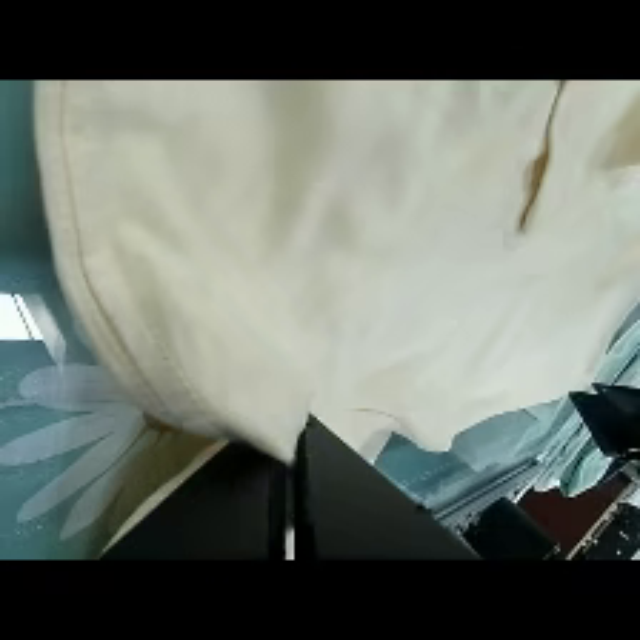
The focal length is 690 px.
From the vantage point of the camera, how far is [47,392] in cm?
16.9

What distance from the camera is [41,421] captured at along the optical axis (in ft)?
0.570

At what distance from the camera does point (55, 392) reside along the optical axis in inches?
6.72

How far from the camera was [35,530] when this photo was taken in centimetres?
20.0

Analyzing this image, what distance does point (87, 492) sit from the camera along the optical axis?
0.677ft

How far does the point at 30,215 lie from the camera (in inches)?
5.37

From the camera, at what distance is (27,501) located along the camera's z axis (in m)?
0.189

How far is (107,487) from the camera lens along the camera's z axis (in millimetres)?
211

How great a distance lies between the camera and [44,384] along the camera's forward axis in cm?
16.7
